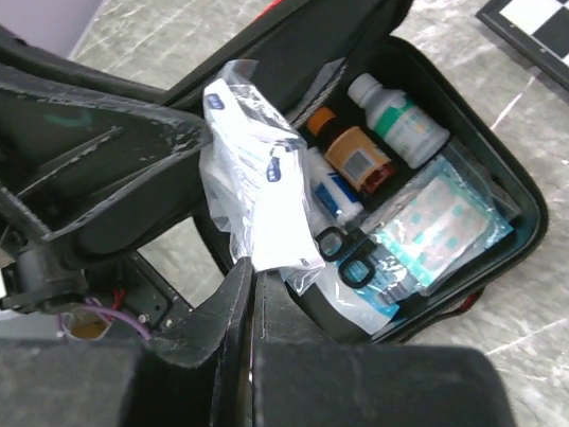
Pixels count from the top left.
1. I need to know which of the point at [28, 218] and the point at [486, 258] is farther from the camera. Reply in plain English.
Measured from the camera, the farther of the point at [28, 218] and the point at [486, 258] is the point at [486, 258].
2. Depth reading at the point at [373, 272]? Reply in plain English.
The point at [373, 272] appears at a camera distance of 40.0 centimeters.
3. what is distance of the point at [82, 296] to the camera
Reply in plain English.
The range from the camera to the point at [82, 296] is 43.4 centimeters.
4. i need the depth for the point at [268, 138]
Reply in plain English.
The distance between the lens and the point at [268, 138] is 15.3 centimeters.
5. Which one is less deep in the scene, the point at [559, 179] or the point at [109, 79]? Reply in plain English.
Checking the point at [559, 179] against the point at [109, 79], the one with less depth is the point at [109, 79].
6. Estimate, in the real 3D scene, the distance from the point at [373, 272] to the point at [559, 179]. Reply in plain English.
A straight line from the point at [373, 272] to the point at [559, 179] would be 19.1 centimeters long.
7. What is the direct line distance between the point at [268, 138] and the point at [486, 258]? Reply in plain English.
The distance from the point at [268, 138] to the point at [486, 258] is 29.3 centimeters.
